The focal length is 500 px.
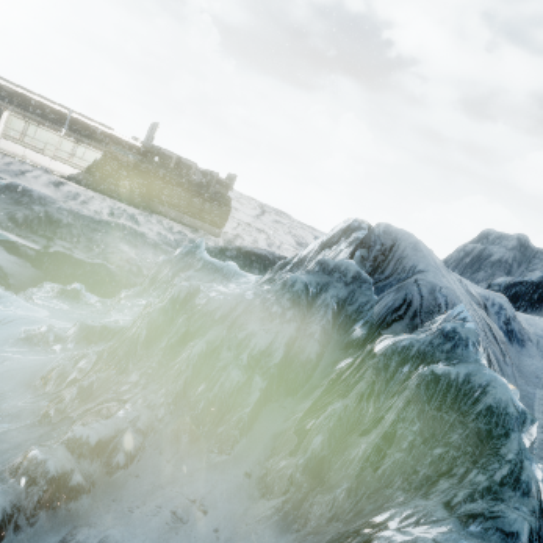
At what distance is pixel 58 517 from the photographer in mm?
4924

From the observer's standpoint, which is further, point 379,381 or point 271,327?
point 271,327

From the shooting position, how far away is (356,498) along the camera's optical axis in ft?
16.5

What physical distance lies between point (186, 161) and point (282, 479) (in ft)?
120

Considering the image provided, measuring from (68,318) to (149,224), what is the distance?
81.4 ft

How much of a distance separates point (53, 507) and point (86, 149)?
3341cm

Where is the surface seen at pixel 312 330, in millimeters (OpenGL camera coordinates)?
(485, -772, -6854)

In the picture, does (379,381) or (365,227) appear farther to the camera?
(365,227)

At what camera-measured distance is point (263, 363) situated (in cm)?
636

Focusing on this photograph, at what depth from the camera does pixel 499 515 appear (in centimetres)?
444

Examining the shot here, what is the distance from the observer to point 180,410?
595 cm

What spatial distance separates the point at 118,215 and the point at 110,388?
27.4 meters

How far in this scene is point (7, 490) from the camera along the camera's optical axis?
4.90m

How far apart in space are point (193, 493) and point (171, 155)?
3632cm

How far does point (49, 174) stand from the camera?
3146 cm

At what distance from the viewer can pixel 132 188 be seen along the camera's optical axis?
3651 cm

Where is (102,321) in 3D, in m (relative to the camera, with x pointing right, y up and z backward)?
(-3.22, -0.95, -9.15)

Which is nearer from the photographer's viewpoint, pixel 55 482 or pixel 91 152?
pixel 55 482

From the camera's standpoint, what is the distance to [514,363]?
9.47 metres

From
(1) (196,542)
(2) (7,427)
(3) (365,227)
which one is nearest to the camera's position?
(1) (196,542)

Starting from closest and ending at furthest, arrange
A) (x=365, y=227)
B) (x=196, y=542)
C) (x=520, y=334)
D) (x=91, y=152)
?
1. (x=196, y=542)
2. (x=365, y=227)
3. (x=520, y=334)
4. (x=91, y=152)

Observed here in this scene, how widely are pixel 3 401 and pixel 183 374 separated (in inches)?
118

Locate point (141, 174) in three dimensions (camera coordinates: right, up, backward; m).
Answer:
(-9.94, 7.36, -36.50)
